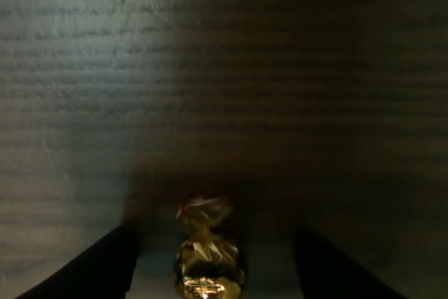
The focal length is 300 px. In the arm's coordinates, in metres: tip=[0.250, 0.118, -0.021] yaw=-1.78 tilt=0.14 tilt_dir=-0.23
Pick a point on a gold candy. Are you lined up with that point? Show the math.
Gold candy: pixel (211, 262)
Spot straight below the gripper: (219, 228)
Offset right in the picture ≈ -0.002 m
Offset up in the picture ≈ -0.001 m
Picture right, in the arm's axes = (cos(yaw), sin(yaw)) = (cos(-1.78), sin(-1.78)) = (-0.208, -0.978)
Picture up, in the arm's axes = (-sin(yaw), cos(yaw)) = (0.978, -0.208)
Move = offset right × picture right + offset up × picture up = -0.002 × (-0.208, -0.978) + (-0.001) × (0.978, -0.208) = (-0.001, 0.002) m
Goal = tip + move = (0.250, 0.118) + (-0.001, 0.002) = (0.249, 0.120) m
Length of the move = √((-0.001)² + 0.002²) = 0.002 m
Lined up (within 0.02 m)? 0.002 < 0.02, so yes
